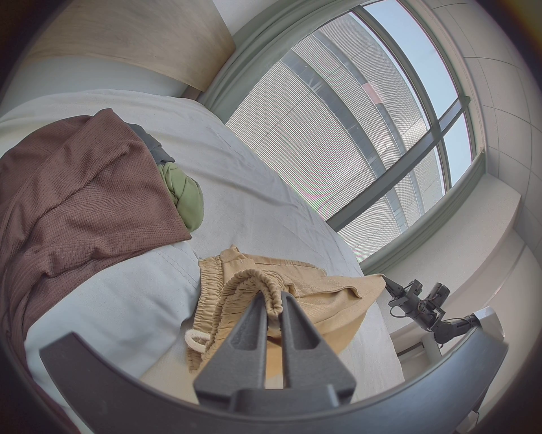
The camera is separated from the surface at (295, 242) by 49 cm.
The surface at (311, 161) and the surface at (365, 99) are 72 cm apart.
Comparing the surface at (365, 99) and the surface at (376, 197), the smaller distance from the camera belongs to the surface at (365, 99).
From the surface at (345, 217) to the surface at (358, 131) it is 79 cm.
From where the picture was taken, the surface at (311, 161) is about 113 cm away.
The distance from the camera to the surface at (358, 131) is 100 cm.
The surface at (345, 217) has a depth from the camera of 135 cm.
